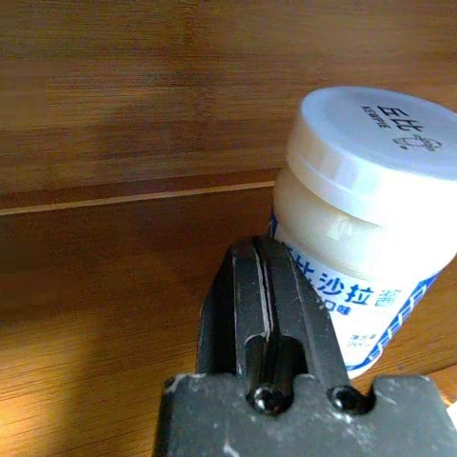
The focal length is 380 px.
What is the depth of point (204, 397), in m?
0.06
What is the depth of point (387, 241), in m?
0.09
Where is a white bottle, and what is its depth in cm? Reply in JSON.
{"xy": [383, 186], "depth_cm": 7.6}
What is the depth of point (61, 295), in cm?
16.6
